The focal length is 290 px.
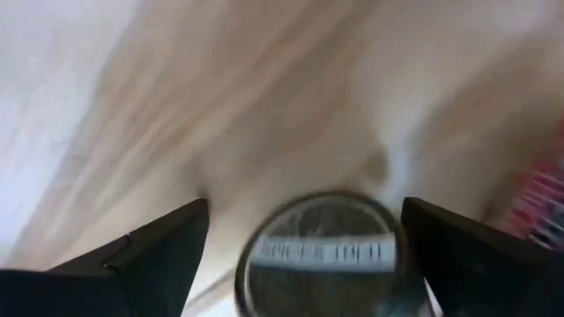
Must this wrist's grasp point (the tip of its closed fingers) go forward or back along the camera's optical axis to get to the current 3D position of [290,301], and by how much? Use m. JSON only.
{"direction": "back", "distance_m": 0.022}

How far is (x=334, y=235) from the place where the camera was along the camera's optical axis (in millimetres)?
94

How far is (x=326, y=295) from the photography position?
8.5cm

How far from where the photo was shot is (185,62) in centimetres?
8.3

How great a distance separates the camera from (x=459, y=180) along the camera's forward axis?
126mm

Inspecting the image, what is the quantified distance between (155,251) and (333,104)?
2.74 inches

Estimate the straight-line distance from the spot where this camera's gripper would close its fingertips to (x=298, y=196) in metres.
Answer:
0.010

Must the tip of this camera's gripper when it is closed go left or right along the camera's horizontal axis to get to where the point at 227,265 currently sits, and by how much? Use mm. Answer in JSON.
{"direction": "left", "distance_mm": 37}

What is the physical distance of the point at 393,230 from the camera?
0.306 ft

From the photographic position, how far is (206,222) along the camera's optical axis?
105mm

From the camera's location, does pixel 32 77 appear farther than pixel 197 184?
No

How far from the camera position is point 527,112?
0.111m

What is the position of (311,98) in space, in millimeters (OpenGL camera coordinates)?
(9, 21, -95)

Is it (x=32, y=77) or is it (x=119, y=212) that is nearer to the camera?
(x=32, y=77)

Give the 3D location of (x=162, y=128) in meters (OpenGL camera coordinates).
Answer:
(-0.040, 0.011, -0.093)

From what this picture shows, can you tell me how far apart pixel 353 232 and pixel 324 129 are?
1.46 inches

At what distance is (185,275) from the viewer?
8.6 centimetres

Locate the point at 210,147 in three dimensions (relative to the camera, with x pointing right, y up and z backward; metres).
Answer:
(-0.026, 0.005, -0.100)

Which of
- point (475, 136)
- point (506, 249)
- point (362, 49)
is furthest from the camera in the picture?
point (475, 136)

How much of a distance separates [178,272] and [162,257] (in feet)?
0.037

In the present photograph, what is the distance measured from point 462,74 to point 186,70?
92mm

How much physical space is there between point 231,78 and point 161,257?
54 mm

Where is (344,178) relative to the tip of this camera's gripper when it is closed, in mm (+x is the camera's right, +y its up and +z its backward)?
(14, 12, -7)

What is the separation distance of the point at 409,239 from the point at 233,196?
67 mm

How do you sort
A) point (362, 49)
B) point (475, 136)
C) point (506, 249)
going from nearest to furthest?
1. point (506, 249)
2. point (362, 49)
3. point (475, 136)

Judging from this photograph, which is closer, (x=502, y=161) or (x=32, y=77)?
(x=32, y=77)

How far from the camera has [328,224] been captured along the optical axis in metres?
0.097
